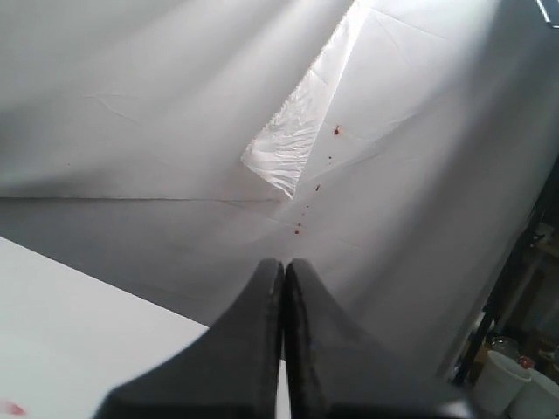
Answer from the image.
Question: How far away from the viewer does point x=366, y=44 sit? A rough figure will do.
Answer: 95 cm

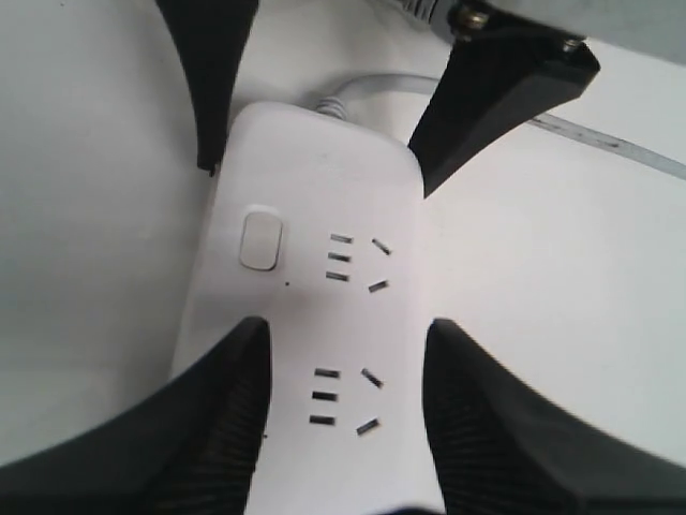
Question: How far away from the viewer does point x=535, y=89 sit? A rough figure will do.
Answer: 15 cm

